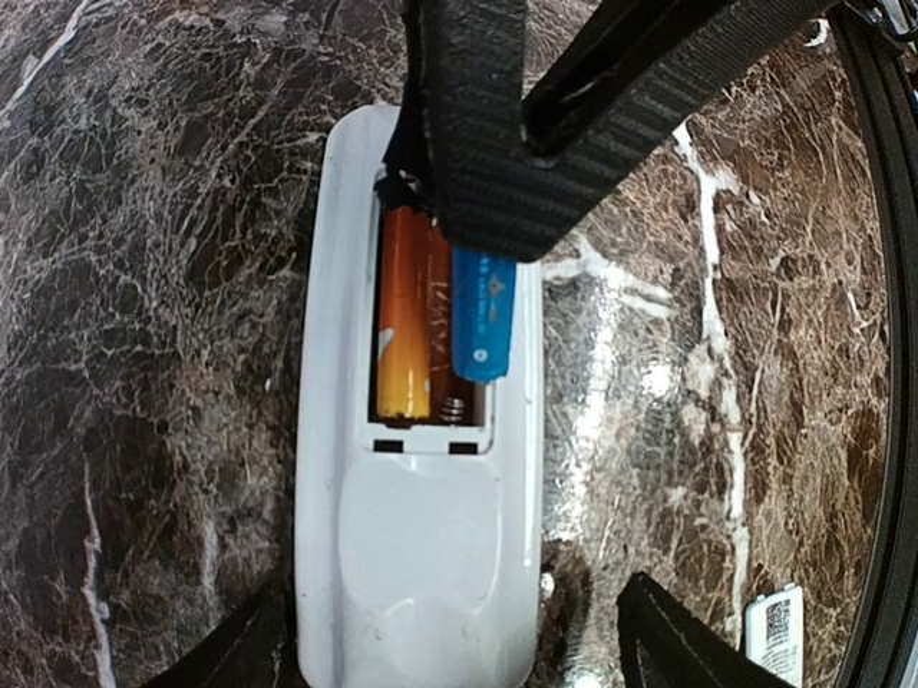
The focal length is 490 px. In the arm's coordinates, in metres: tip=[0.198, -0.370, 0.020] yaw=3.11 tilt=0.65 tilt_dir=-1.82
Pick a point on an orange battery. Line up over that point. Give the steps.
Orange battery: at (403, 369)
Going straight down, the gripper lands at: (458, 606)
Offset right in the image ≈ -0.012 m
Offset up in the image ≈ 0.049 m
Image right, in the arm's axes = (cos(yaw), sin(yaw)) = (cos(3.11), sin(3.11)) = (-1.000, 0.032)
Image up, in the arm's axes = (-sin(yaw), cos(yaw)) = (-0.032, -1.000)
Move = offset right × image right + offset up × image up = -0.012 × (-1.000, 0.032) + 0.049 × (-0.032, -1.000) = (0.010, -0.049) m
Goal = tip + move = (0.198, -0.370) + (0.010, -0.049) = (0.208, -0.419) m
Length of the move = √(0.010² + (-0.049)²) = 0.050 m
Lined up to begin with (within 0.02 m)? 0.050 ≥ 0.02, so no
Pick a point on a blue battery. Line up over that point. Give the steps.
Blue battery: at (482, 278)
Going straight down, the gripper lands at: (458, 606)
Offset right in the image ≈ 0.000 m
Offset up in the image ≈ 0.060 m
Image right, in the arm's axes = (cos(yaw), sin(yaw)) = (cos(3.11), sin(3.11)) = (-1.000, 0.032)
Image up, in the arm's axes = (-sin(yaw), cos(yaw)) = (-0.032, -1.000)
Move = offset right × image right + offset up × image up = 0.000 × (-1.000, 0.032) + 0.060 × (-0.032, -1.000) = (-0.002, -0.060) m
Goal = tip + move = (0.198, -0.370) + (-0.002, -0.060) = (0.196, -0.430) m
Length of the move = √((-0.002)² + (-0.060)²) = 0.060 m
Lined up to begin with (within 0.02 m)? 0.060 ≥ 0.02, so no
